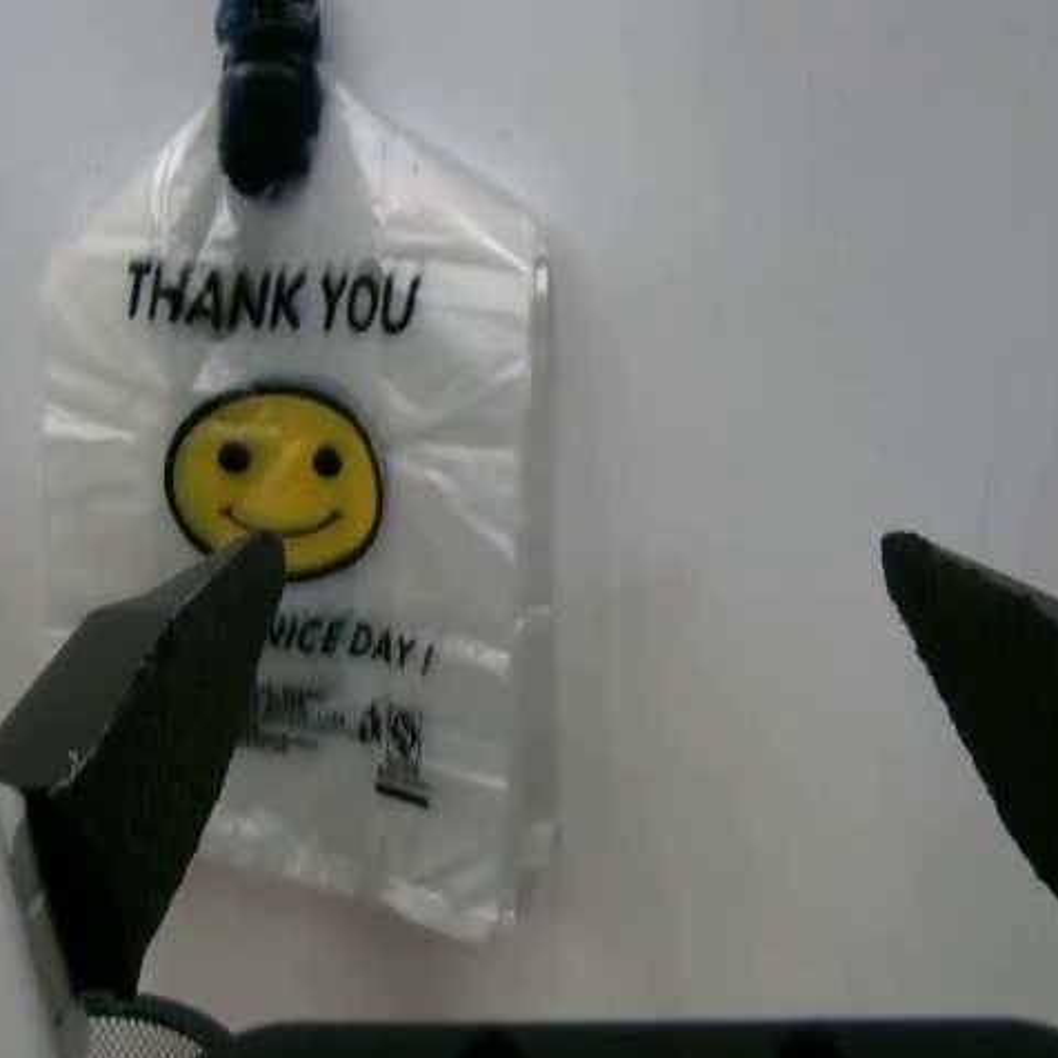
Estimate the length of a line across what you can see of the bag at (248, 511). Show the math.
Physical size ≈ 30.9 cm
Endpoints: (47, 514), (545, 509)
Size in the image = √((545 − 47)² + (514 − 509)²) = 498 px
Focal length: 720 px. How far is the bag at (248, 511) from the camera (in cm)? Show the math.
Depth = focal length × physical size ÷ size in the image = 720 × 30.9 ÷ 498 = 44.7 cm
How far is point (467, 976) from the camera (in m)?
0.486
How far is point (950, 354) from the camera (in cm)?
38.2
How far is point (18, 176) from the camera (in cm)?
44.6
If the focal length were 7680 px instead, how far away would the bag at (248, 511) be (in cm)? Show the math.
Depth = focal length × physical size ÷ size in the image = 7680 × 30.9 ÷ 498 = 476.5 cm
